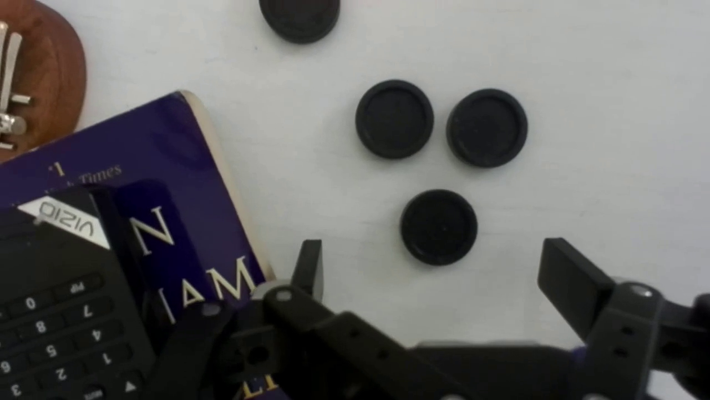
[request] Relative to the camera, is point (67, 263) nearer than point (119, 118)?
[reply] Yes
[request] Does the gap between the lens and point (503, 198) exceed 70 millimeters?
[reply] Yes
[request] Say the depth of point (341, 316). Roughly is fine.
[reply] About 97 millimeters
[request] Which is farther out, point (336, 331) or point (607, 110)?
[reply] Point (607, 110)
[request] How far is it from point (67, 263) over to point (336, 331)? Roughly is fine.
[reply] About 82 millimeters
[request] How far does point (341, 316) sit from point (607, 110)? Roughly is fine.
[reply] About 143 millimeters
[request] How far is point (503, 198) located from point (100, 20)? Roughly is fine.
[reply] About 177 millimeters
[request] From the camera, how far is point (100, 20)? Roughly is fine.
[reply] About 161 millimeters
